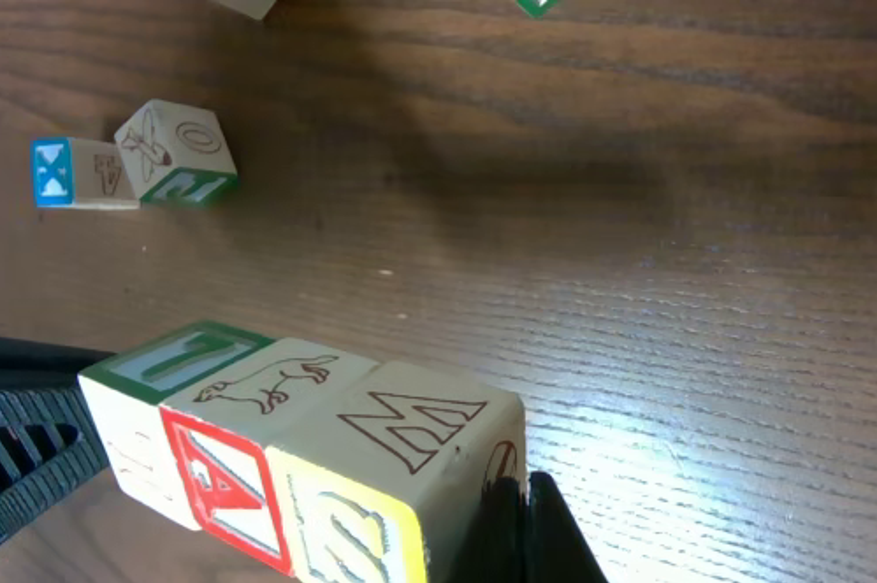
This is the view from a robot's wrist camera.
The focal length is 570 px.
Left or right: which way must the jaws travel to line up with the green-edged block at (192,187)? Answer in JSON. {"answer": "left"}
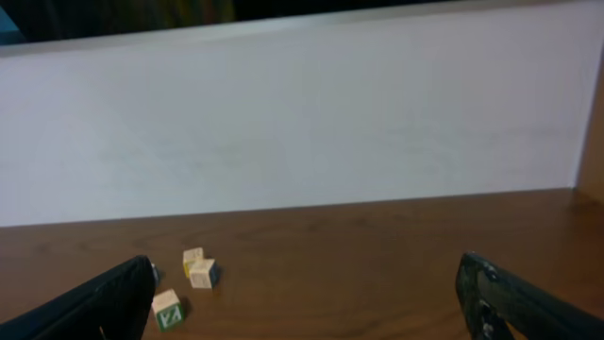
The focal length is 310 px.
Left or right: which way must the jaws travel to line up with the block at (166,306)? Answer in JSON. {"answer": "left"}
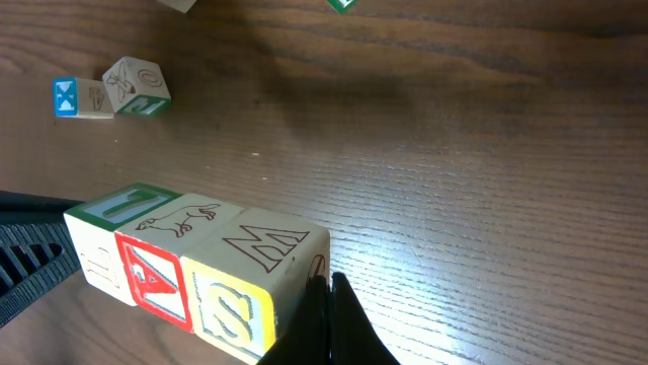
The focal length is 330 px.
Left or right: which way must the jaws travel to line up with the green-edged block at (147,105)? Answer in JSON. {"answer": "left"}
